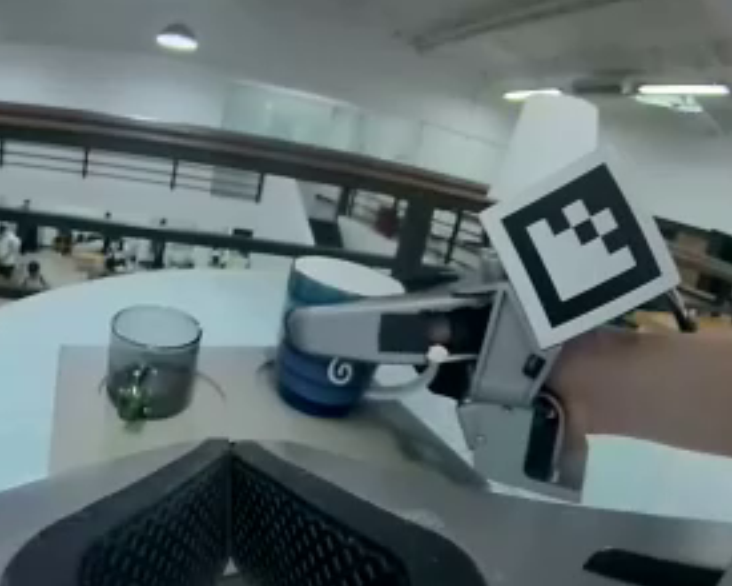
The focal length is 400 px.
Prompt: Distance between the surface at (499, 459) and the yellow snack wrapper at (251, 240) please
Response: I don't see any yellow snack wrapper in this image.

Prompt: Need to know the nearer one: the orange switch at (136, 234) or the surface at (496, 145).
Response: I can't find the orange switch in this picture.

Prompt: Depth to the dark railing at (25, 126), please.
Response: 21.1 inches.

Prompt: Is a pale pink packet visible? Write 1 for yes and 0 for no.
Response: 0

